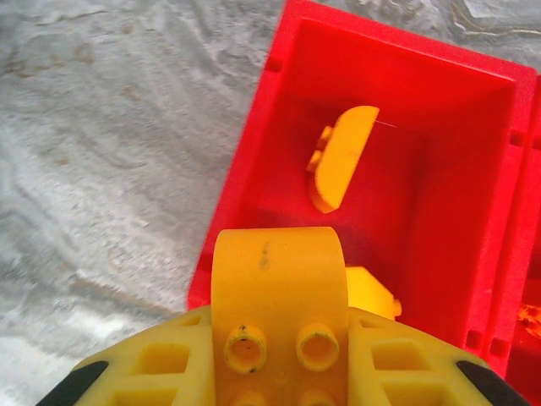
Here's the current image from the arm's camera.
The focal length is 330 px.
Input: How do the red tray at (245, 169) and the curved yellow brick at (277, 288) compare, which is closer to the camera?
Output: curved yellow brick
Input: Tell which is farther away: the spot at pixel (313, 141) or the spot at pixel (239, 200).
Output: spot at pixel (313, 141)
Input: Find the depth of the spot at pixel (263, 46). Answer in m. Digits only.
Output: 0.23
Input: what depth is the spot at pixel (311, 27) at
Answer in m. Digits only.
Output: 0.15
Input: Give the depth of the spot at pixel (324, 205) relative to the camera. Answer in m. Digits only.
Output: 0.19
